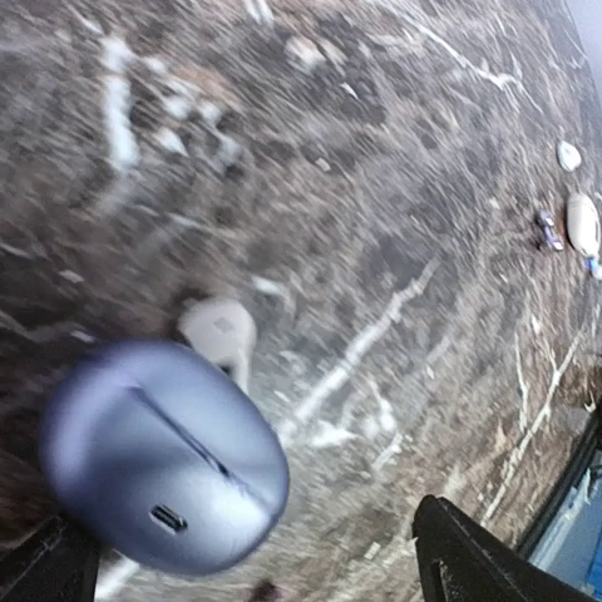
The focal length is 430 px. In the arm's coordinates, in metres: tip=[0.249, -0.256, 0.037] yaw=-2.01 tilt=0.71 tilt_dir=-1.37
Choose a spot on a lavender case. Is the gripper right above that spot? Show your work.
Lavender case: pixel (164, 458)
Going straight down, the gripper lands at: (206, 493)
Error right in the image: about -0.023 m
Error up in the image: about 0.026 m
Image right, in the arm's axes = (cos(yaw), sin(yaw)) = (cos(-2.01), sin(-2.01)) = (-0.425, -0.905)
Image up, in the arm's axes = (-sin(yaw), cos(yaw)) = (0.905, -0.425)
Move = error right * image right + error up * image up = -0.023 * (-0.425, -0.905) + 0.026 * (0.905, -0.425) = (0.033, 0.010) m
Goal = tip + move = (0.249, -0.256) + (0.033, 0.010) = (0.282, -0.246) m
Distance to move = sqrt(0.033^2 + 0.010^2) = 0.034 m
Lined up (within 0.02 m)? 0.034 >= 0.02, so no
